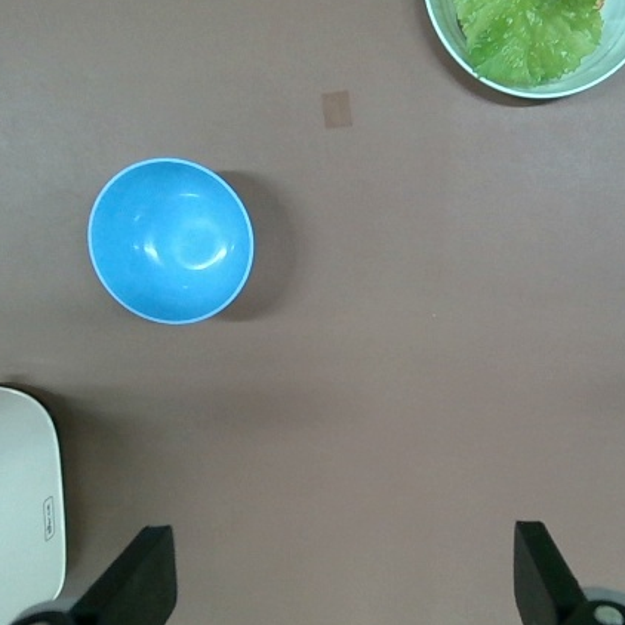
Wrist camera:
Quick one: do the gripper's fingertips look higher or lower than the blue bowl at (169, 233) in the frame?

Lower

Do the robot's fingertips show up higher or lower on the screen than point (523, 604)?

Higher

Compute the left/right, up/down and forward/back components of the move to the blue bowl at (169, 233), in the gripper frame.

Left 183 millimeters, up 107 millimeters, forward 361 millimeters

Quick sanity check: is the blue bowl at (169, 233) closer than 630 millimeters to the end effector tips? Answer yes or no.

Yes

